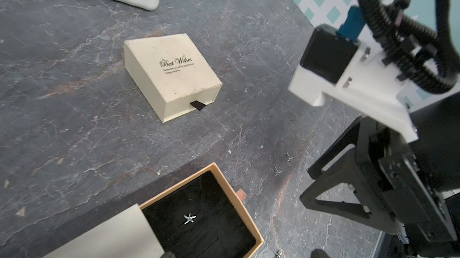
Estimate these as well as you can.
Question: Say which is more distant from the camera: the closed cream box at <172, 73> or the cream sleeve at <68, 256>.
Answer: closed cream box

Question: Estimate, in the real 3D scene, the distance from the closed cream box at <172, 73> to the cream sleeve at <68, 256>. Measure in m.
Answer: 0.172

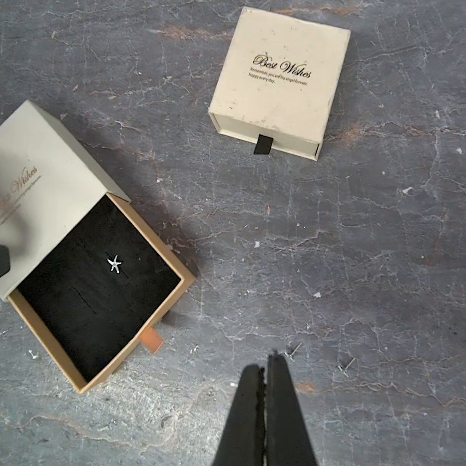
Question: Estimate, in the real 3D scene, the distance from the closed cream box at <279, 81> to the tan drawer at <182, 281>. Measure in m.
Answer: 0.146

